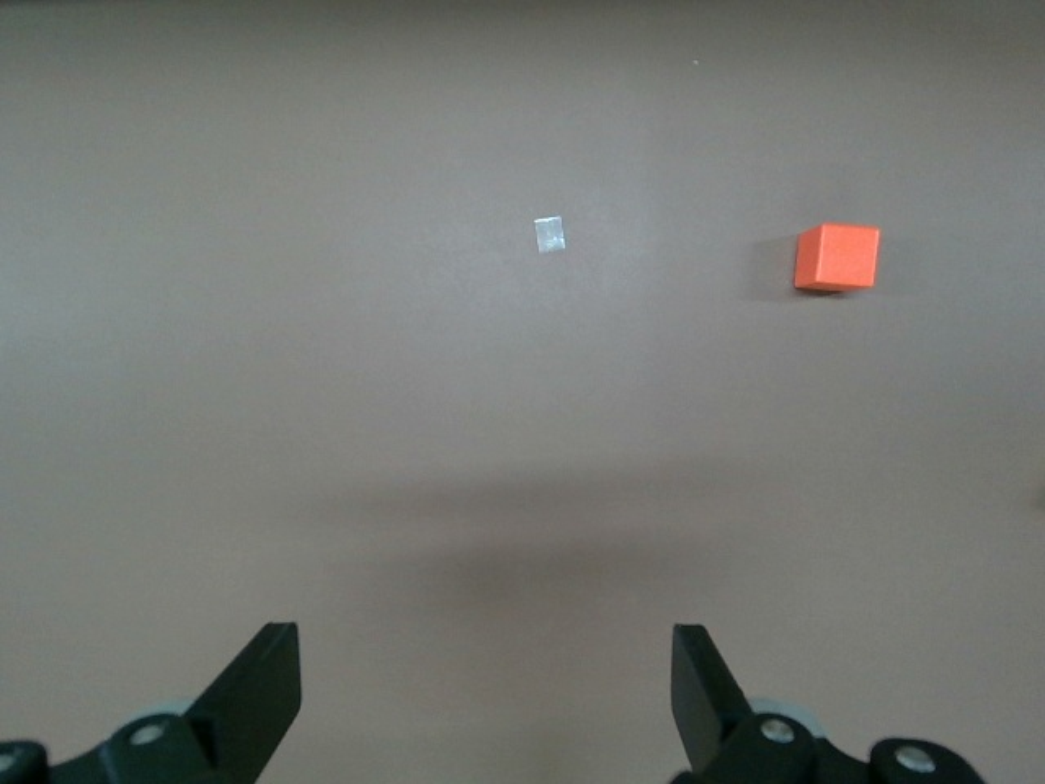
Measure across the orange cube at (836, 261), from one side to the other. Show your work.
Physical span: about 5.4 cm
Edge pixels: (836, 224), (836, 291)
Span in the image = 291 - 224 = 67 px
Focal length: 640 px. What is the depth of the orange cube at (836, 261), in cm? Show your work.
Distance from the camera = focal length * physical span / span in the image = 640 * 5.4 / 67 = 51.6 cm
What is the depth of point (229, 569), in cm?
60.2
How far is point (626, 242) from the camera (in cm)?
56.7
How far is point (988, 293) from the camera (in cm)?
56.6
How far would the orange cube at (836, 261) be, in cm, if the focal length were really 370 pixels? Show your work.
Distance from the camera = focal length * physical span / span in the image = 370 * 5.4 / 67 = 29.8 cm
